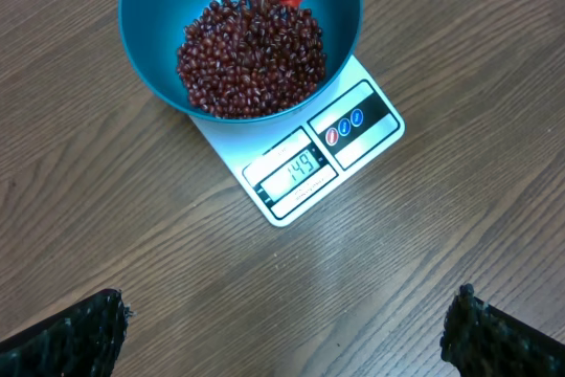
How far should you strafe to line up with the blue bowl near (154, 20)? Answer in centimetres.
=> Left 10.6 cm.
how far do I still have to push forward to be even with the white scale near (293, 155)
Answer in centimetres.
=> About 21.3 cm.
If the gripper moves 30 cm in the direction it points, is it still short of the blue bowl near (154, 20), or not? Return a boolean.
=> False
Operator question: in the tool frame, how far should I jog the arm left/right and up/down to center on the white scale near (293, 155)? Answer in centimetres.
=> Right 0.2 cm / down 3.3 cm.
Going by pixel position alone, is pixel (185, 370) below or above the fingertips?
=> Below.
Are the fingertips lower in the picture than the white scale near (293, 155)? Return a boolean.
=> True.
